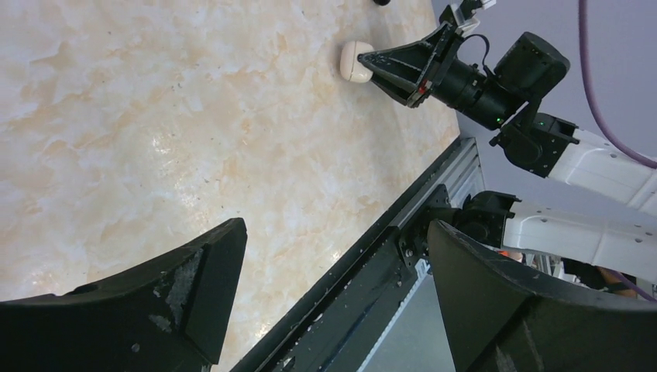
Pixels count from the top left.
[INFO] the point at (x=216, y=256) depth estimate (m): 0.114
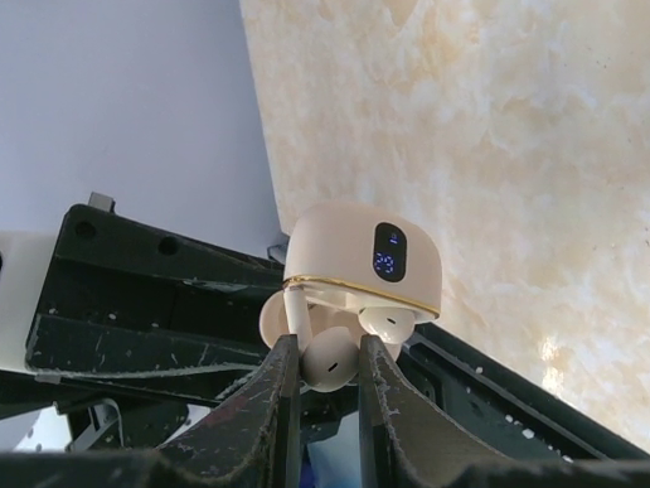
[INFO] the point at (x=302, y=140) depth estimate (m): 0.588
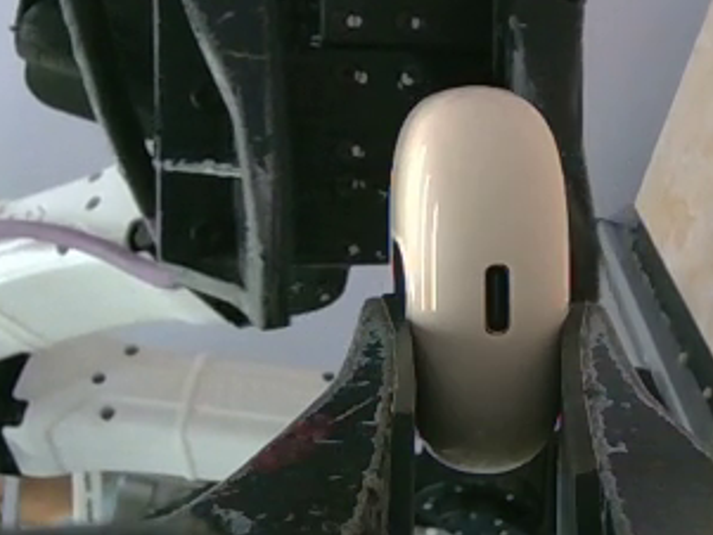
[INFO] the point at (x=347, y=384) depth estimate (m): 0.108
